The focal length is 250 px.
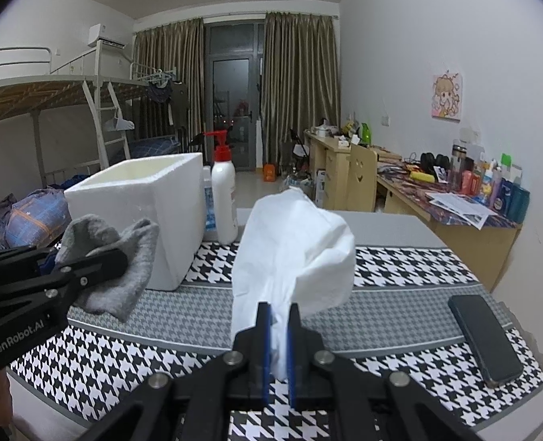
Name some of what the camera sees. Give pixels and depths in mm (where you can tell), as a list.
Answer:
- crumpled white tissue (296, 246): 143 mm
- sock (137, 263): 144 mm
- black phone (485, 340)

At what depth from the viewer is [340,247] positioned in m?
0.149

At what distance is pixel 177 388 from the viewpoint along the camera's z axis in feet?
0.196

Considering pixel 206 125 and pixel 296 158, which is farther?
pixel 206 125

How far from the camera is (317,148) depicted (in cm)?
259.5

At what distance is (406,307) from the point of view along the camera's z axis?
0.286 m

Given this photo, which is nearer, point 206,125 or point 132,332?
point 132,332

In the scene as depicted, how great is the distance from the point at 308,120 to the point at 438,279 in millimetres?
3614

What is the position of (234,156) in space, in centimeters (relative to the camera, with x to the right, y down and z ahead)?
(-62.4, -106.9, 399.6)

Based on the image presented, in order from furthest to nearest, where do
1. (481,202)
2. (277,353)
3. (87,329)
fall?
(481,202), (87,329), (277,353)

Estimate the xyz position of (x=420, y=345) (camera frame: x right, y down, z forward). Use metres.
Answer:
(0.177, 0.144, 0.224)

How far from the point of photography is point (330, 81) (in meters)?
3.282

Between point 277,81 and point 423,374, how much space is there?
387.4 cm

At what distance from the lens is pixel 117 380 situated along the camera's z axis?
178mm

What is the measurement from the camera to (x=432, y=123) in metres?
1.276

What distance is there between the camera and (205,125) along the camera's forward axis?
3707 millimetres

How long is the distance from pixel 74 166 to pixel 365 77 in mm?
3161

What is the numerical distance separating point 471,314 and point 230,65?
4.200m
